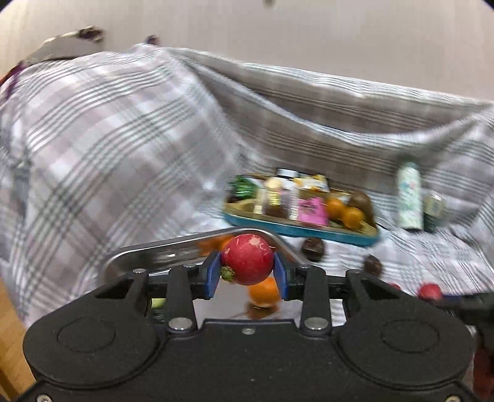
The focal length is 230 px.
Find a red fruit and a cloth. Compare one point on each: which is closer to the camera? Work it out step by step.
Red fruit: pixel (249, 257), depth ≈ 13.5 cm
Cloth: pixel (120, 150), depth ≈ 29.3 cm
Compare the depths: 13.5 < 29.3
Closer: red fruit
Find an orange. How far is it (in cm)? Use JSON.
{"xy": [352, 216], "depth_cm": 37.0}
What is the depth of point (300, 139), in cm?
53.7
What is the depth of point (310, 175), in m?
0.56
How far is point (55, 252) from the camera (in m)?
0.20
